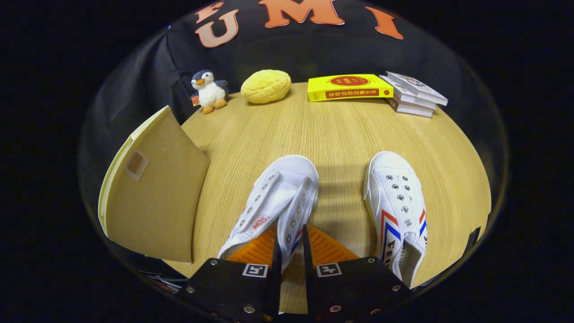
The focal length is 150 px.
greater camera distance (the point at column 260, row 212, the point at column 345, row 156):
The point at column 345, row 156
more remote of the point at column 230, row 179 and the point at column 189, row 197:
The point at column 230, row 179
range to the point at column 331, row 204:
20 centimetres
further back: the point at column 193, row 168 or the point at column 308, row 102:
The point at column 308, row 102
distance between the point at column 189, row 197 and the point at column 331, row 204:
24 centimetres
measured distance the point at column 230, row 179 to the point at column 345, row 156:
22 centimetres
